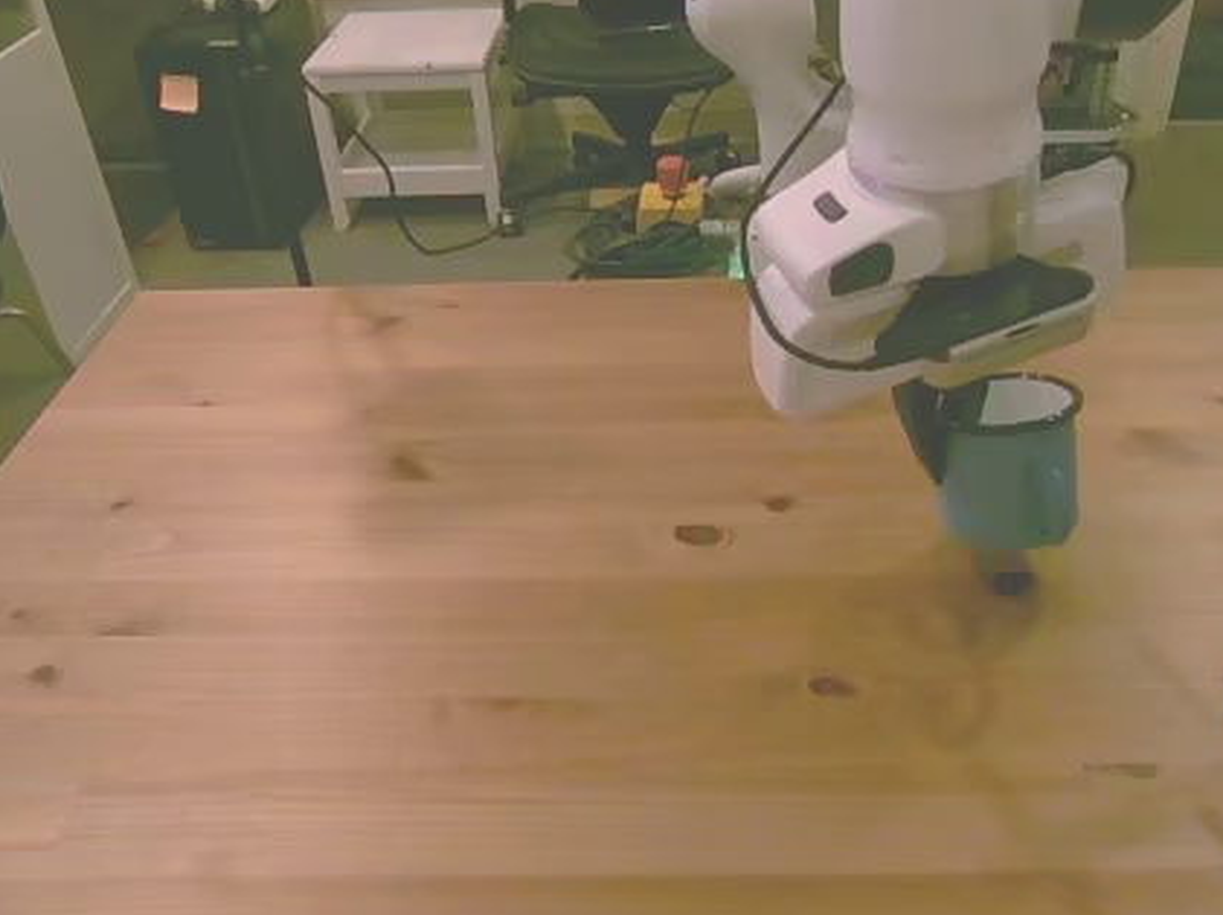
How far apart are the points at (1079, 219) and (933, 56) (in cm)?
15.2
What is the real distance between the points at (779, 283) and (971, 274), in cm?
9.0
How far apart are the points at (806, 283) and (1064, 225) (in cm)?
14.3
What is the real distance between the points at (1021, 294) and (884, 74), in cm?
16.4
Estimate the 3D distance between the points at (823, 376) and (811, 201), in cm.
8.7
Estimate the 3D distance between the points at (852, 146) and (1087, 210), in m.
0.130
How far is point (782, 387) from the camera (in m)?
0.558
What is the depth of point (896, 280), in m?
0.520
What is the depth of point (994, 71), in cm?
45.7
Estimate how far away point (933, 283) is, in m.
0.541
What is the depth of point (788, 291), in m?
0.540
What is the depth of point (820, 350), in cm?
55.4
